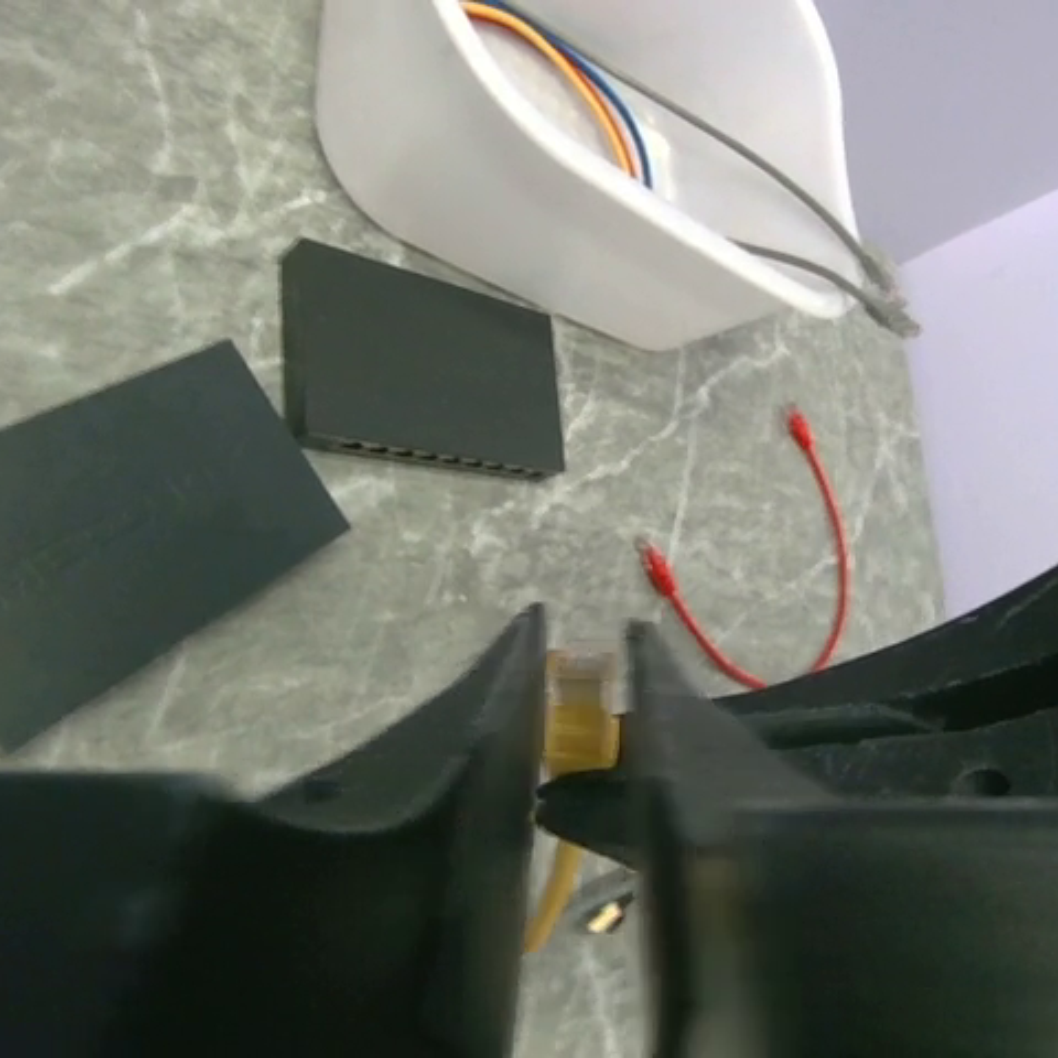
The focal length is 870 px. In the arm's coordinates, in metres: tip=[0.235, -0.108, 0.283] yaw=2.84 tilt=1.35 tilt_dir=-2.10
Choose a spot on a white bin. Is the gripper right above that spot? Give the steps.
White bin: at (452, 142)
Going straight down, the gripper lands at: (108, 758)
Gap right in the image ≈ 0.056 m
Gap up in the image ≈ 0.271 m
Image right, in the arm's axes = (cos(yaw), sin(yaw)) = (cos(2.84), sin(2.84)) = (-0.955, 0.297)
Image up, in the arm's axes = (-sin(yaw), cos(yaw)) = (-0.297, -0.955)
Move = gap right × image right + gap up × image up = 0.056 × (-0.955, 0.297) + 0.271 × (-0.297, -0.955) = (-0.134, -0.242) m
Target = tip + move = (0.235, -0.108) + (-0.134, -0.242) = (0.101, -0.350) m
Distance to move = √((-0.134)² + (-0.242)²) = 0.277 m
Lined up (within 0.02 m)? 0.277 ≥ 0.02, so no
